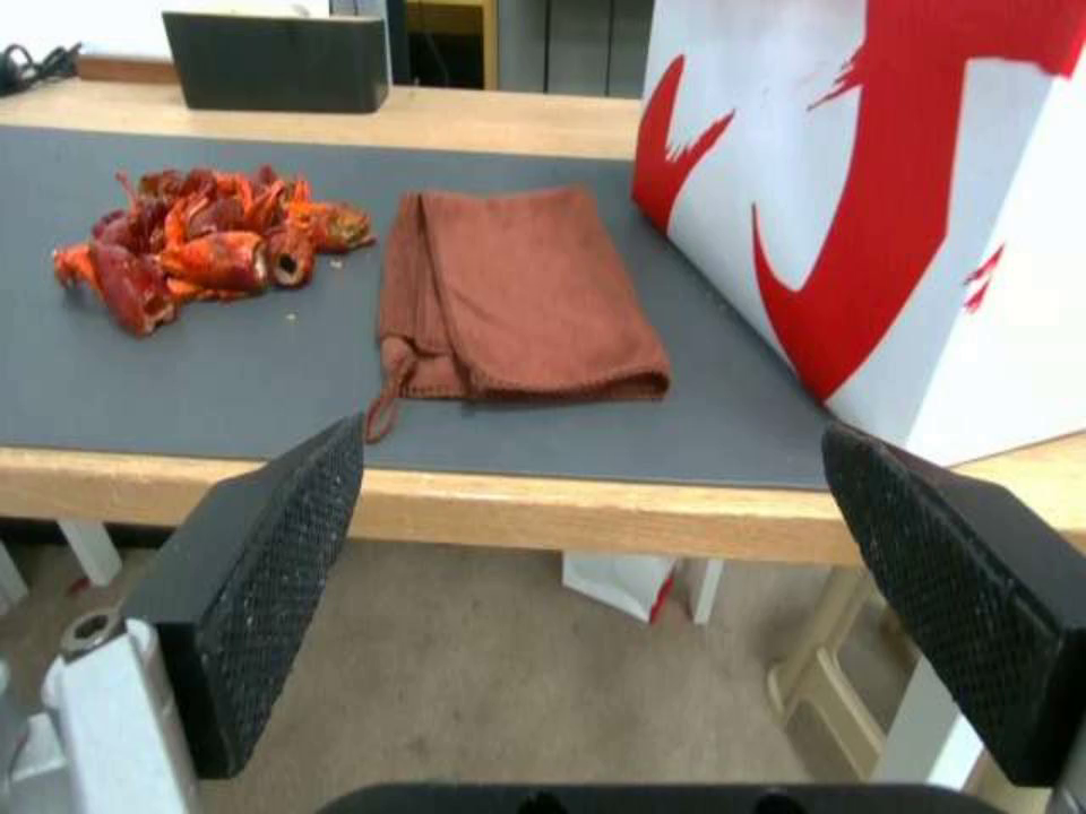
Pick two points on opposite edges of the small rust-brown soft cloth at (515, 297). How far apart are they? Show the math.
Real size ≈ 15.3 cm
Edges: (379, 319), (629, 280)
Size in the image = √((629 - 379)² + (319 - 280)²) = 253 px
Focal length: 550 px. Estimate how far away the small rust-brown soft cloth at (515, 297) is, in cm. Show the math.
Depth = focal length · real size / size in the image = 550 · 15.3 / 253 = 33.3 cm
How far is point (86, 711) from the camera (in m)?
0.061
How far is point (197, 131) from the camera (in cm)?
59.5
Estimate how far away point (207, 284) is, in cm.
32.7
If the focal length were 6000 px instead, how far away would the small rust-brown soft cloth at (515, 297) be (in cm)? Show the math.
Depth = focal length · real size / size in the image = 6000 · 15.3 / 253 = 362.8 cm
